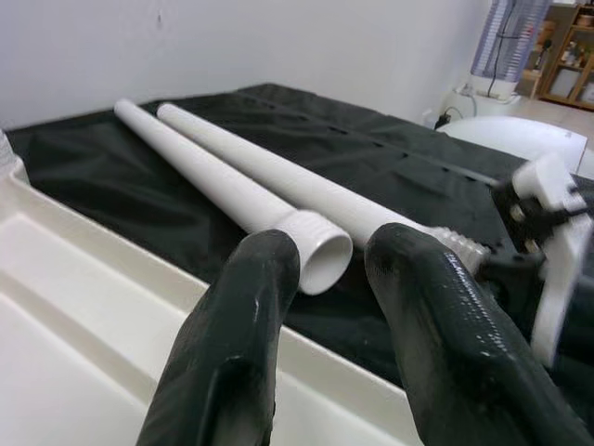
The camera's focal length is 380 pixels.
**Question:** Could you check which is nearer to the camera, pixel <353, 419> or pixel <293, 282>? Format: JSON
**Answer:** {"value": "pixel <293, 282>"}

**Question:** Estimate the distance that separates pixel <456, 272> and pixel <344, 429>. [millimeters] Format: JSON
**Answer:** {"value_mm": 121}

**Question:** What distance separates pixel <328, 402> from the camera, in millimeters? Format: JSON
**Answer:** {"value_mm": 167}

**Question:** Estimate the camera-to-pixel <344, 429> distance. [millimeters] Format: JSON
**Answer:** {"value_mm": 158}

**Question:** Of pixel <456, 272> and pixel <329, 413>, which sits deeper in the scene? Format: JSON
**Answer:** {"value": "pixel <329, 413>"}

